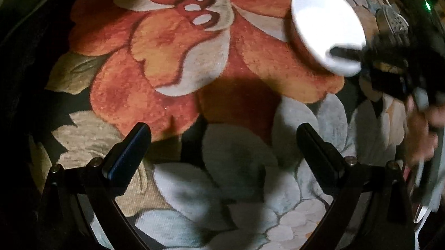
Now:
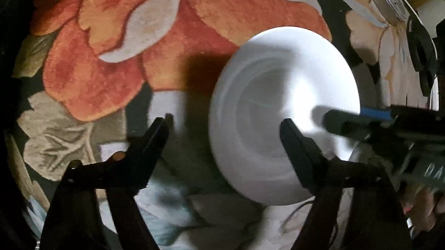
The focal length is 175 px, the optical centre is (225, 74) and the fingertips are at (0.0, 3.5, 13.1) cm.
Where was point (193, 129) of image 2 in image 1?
[236, 154]
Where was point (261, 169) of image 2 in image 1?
[289, 182]
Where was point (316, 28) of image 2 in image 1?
[334, 76]
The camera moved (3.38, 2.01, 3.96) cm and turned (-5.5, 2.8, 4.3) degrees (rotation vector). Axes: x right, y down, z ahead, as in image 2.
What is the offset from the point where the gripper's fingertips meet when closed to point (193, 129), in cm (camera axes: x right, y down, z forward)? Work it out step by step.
In image 1: (236, 154)
Lens distortion: too large to triangulate
Estimated depth: about 13.0 cm
Right of the camera: about -2.5 cm
Down from the camera: about 4.4 cm
Offset = (right, down, depth) - fingertips = (-2.5, 4.4, 13.0) - (0.0, 3.5, 13.1) = (-2.5, 0.9, -0.1) cm
Would the fingertips close on that exact spot? maybe
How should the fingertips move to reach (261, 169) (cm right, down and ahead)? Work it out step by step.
In image 1: (289, 182)
Lens distortion: too large to triangulate
Estimated depth: about 11.5 cm
Right of the camera: about 2.7 cm
Down from the camera: about 7.1 cm
Offset = (right, down, depth) - fingertips = (2.7, 7.1, 11.5) - (0.0, 3.5, 13.1) = (2.7, 3.6, -1.6) cm
Would the fingertips close on that exact spot? no
